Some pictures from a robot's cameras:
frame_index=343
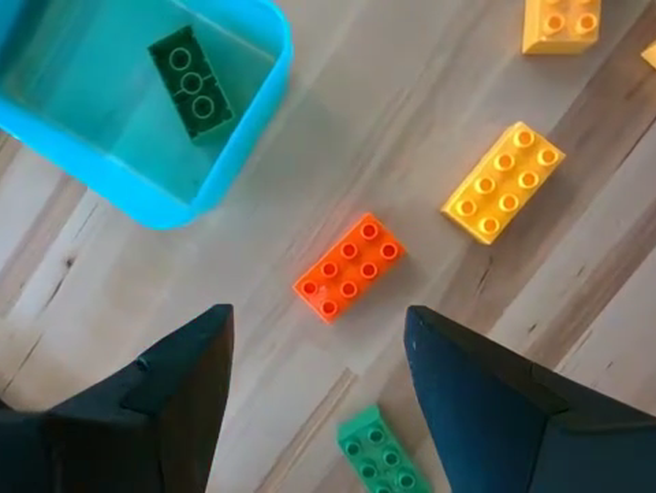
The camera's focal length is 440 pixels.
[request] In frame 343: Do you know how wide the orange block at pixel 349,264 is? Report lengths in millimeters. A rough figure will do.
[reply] ~32 mm
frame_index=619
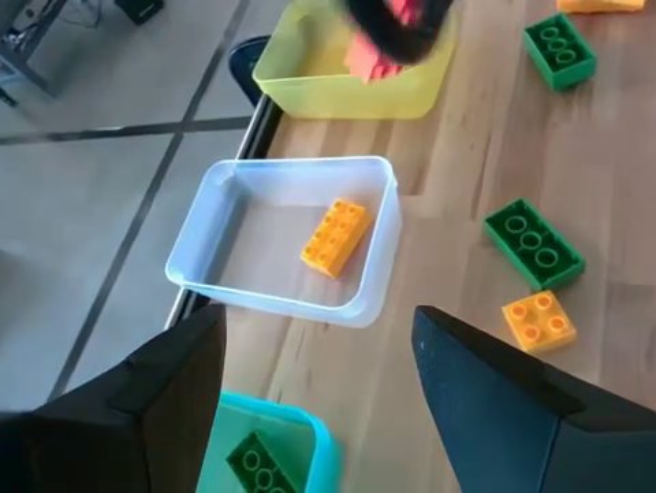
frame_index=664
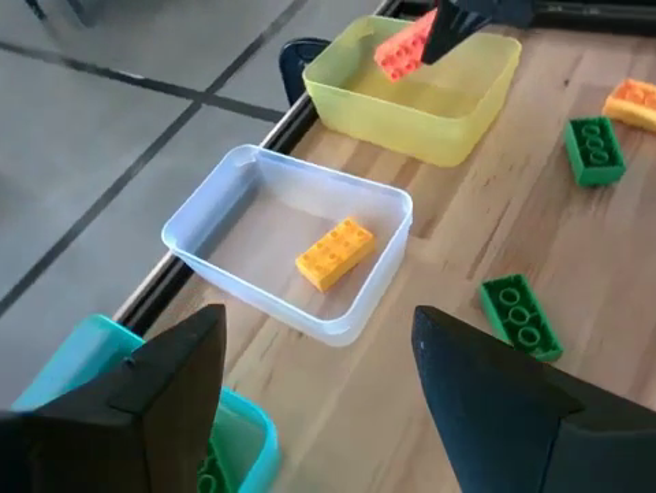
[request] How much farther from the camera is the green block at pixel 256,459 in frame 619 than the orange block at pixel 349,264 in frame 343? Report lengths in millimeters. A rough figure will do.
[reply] 65 mm
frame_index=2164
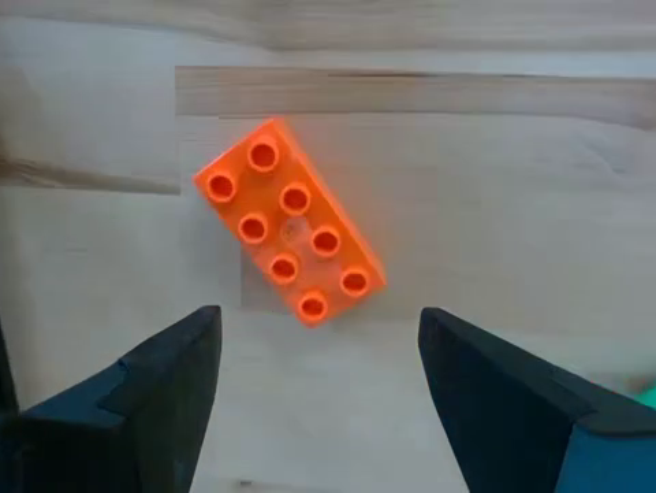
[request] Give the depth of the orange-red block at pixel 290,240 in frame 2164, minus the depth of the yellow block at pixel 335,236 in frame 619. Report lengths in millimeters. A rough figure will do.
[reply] -235 mm
